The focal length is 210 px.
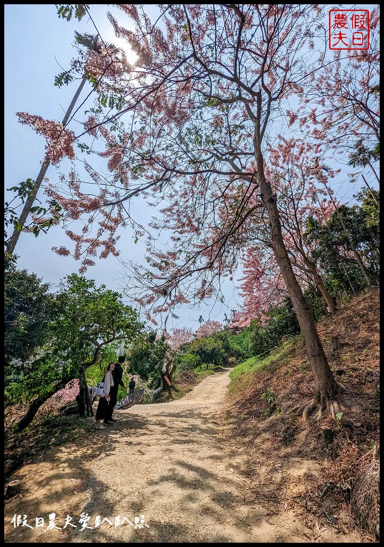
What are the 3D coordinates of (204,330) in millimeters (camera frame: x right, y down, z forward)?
(1381, 6316, 23047)

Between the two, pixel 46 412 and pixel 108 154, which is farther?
pixel 46 412

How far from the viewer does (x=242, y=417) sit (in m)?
5.11

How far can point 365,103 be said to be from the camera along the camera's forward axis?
5398 mm

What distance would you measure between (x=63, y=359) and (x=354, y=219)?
10719 millimetres

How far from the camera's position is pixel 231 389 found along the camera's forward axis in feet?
31.2

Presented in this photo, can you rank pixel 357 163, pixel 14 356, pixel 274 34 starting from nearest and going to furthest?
pixel 274 34
pixel 14 356
pixel 357 163

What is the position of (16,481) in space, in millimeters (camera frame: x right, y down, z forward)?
(-2349, 2777, 2797)

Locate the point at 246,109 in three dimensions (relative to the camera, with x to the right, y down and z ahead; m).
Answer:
(1.27, -3.86, 4.92)

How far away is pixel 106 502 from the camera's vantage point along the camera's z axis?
7.50ft

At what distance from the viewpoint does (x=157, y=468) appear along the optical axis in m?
3.00

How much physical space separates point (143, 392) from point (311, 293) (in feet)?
29.9

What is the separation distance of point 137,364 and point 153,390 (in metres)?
1.69

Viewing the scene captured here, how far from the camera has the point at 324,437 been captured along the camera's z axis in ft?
8.68

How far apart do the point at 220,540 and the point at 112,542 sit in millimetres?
906

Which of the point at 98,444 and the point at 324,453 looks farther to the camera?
the point at 98,444

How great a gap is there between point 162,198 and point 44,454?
5424mm

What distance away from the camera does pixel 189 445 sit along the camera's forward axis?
3920mm

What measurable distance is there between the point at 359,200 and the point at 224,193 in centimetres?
619

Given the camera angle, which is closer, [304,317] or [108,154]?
[304,317]

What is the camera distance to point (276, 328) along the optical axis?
11930mm

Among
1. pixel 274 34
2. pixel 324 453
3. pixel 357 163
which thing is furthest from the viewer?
pixel 357 163

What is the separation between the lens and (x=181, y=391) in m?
11.9
